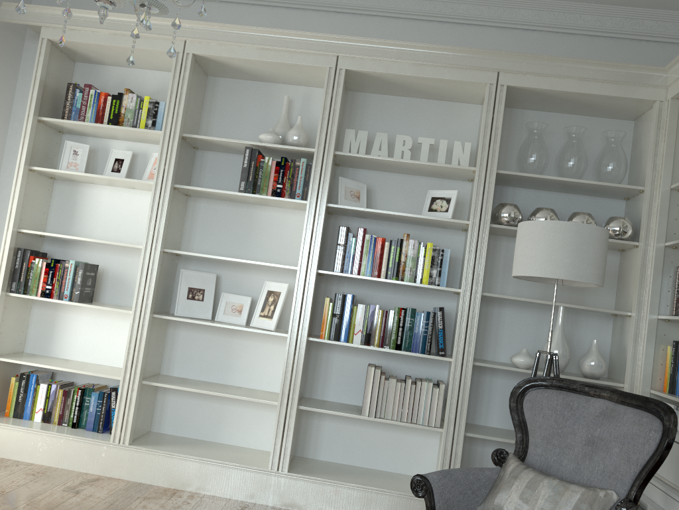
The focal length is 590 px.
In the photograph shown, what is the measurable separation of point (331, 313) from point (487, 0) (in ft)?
7.51

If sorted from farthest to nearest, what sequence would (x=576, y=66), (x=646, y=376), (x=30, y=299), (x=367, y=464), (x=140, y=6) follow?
(x=30, y=299), (x=367, y=464), (x=576, y=66), (x=646, y=376), (x=140, y=6)

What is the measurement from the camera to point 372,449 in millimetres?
3754

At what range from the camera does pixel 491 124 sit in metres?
3.55

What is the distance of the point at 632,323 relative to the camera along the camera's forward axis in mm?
3332

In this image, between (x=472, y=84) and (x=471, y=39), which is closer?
(x=472, y=84)

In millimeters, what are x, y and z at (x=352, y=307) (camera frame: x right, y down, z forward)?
(78, 314, 3546)

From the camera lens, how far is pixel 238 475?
3.43 m

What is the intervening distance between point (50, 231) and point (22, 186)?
431 mm

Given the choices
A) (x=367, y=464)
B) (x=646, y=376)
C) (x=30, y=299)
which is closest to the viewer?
(x=646, y=376)

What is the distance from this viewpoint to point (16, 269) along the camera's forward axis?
3.75 meters

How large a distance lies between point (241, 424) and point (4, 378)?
5.19 ft

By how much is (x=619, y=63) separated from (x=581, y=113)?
1.44ft

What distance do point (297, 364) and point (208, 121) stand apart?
5.87ft

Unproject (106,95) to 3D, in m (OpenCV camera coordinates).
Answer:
(-1.55, -1.05, 3.90)

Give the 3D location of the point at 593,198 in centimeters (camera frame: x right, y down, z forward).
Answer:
(163, -36, 376)

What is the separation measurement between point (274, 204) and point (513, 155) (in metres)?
1.60

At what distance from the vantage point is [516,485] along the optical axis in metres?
2.38

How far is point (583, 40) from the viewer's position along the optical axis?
12.7 feet

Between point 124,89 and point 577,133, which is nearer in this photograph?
point 577,133

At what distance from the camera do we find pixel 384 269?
3.55 meters

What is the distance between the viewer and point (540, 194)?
3796mm

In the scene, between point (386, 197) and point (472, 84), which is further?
point (386, 197)
